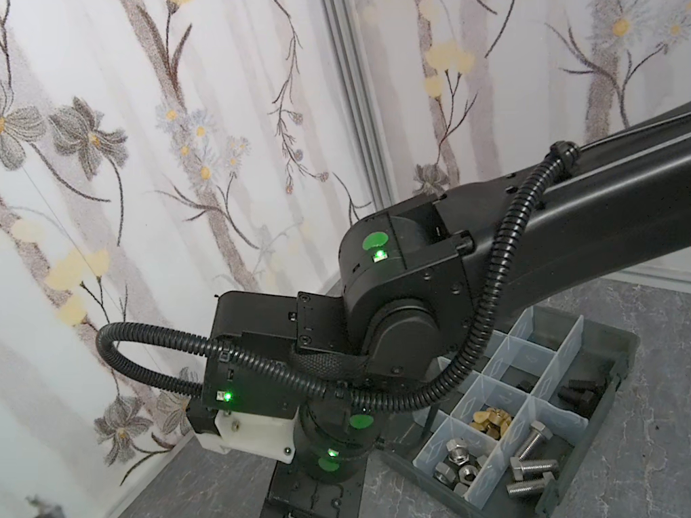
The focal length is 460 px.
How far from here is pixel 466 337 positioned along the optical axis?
0.710ft

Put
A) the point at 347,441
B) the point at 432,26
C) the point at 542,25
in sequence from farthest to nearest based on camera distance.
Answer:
the point at 432,26
the point at 542,25
the point at 347,441

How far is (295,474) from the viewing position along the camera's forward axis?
0.303 metres

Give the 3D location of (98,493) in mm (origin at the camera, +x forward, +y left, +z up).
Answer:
(633, 374, -334)

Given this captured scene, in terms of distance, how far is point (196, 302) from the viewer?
72.3 centimetres

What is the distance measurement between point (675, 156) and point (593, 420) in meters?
0.411

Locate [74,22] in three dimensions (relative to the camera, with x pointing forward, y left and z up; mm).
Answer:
(529, 335, 273)

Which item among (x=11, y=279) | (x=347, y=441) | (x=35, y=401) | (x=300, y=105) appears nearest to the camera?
(x=347, y=441)

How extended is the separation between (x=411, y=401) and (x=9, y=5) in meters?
0.583

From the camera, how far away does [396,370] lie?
0.216 metres

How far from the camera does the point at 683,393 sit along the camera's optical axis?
58.4 centimetres

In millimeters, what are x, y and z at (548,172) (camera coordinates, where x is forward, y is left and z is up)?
(215, -88, 35)

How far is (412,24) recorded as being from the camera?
798 millimetres

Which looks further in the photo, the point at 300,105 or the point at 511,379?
the point at 300,105

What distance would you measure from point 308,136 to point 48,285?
511 mm

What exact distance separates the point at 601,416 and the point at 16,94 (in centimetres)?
76.1

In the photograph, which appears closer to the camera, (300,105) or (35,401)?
(35,401)

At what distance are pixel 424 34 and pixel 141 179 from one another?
1.693 ft

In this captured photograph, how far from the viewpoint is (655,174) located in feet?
0.676

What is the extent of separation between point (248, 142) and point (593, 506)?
2.146ft

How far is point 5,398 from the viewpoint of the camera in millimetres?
524

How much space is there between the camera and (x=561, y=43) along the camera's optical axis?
69.4 centimetres
